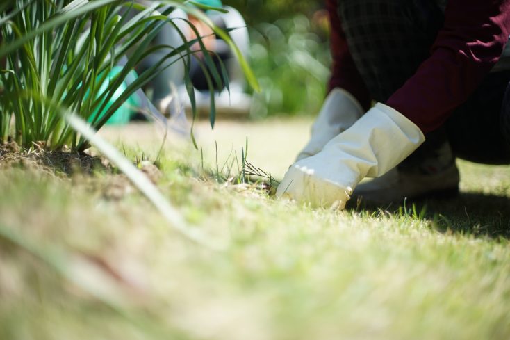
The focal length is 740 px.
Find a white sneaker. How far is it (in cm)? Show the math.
Location: (415, 181)
Endpoints: (354, 196), (458, 170)
Apparent size = sqrt((458 - 354)**2 + (196 - 170)**2) = 107 px
True size ~ 20.3 cm
Distance from the camera = focal length * true size / apparent size = 740 * 20.3 / 107 = 140.4 cm
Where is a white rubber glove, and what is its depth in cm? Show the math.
Location: (351, 158)
Endpoints: (278, 196), (411, 122)
Apparent size = sqrt((411 - 278)**2 + (196 - 122)**2) = 152 px
True size ~ 23.7 cm
Distance from the camera = focal length * true size / apparent size = 740 * 23.7 / 152 = 115.4 cm
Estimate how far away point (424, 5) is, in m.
1.296
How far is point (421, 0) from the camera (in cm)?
129.8
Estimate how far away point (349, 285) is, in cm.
92.1
